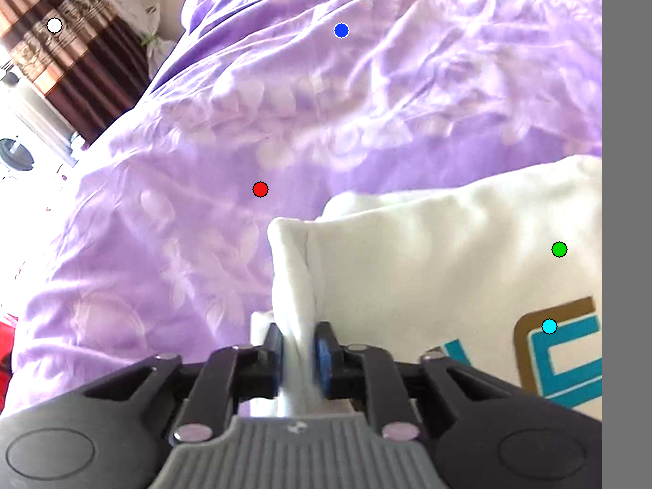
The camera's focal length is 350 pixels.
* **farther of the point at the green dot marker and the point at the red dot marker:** point at the red dot marker
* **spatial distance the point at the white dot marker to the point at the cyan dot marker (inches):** 62.4
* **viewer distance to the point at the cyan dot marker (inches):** 5.2
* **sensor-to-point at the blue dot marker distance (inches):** 13.1
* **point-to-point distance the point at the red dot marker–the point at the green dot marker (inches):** 8.5
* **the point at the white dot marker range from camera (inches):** 35.6
